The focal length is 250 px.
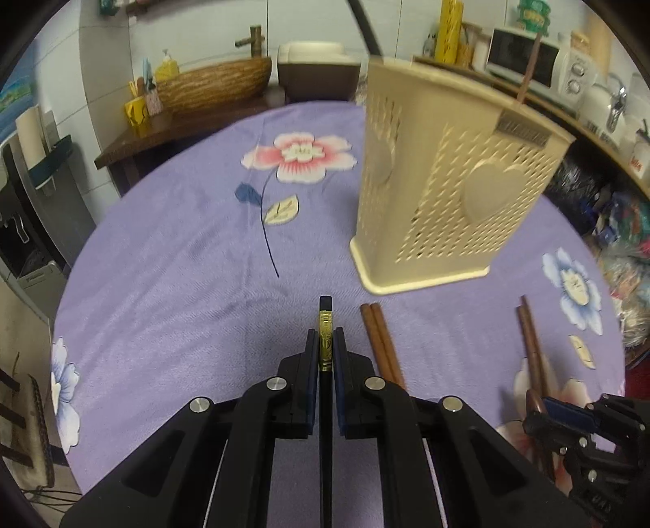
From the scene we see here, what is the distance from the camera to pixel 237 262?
0.650 feet

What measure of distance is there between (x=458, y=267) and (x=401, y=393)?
0.490 ft

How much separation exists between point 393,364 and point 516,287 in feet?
0.527

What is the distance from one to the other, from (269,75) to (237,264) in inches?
28.28

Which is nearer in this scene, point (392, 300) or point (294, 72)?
point (392, 300)

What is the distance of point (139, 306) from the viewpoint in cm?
16.5

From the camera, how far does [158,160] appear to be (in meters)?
0.619

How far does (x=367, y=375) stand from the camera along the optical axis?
0.277 ft

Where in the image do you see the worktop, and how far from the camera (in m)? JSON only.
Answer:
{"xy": [183, 284], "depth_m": 0.181}

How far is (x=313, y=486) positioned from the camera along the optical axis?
102 millimetres

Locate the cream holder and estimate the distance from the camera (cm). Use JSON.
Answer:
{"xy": [455, 191], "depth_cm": 11.6}

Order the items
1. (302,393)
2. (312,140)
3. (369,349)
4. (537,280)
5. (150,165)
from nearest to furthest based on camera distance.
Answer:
(302,393) < (369,349) < (537,280) < (312,140) < (150,165)

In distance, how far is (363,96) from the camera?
610mm

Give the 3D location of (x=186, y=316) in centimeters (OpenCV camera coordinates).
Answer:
(-10.5, 3.3, 16.5)

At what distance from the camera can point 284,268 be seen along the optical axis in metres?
0.197

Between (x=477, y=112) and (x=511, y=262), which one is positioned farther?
(x=511, y=262)

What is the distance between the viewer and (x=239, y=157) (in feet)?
1.026

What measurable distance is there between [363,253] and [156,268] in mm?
185

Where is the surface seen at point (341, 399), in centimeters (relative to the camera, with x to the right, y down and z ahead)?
(0.5, 4.1, 7.3)
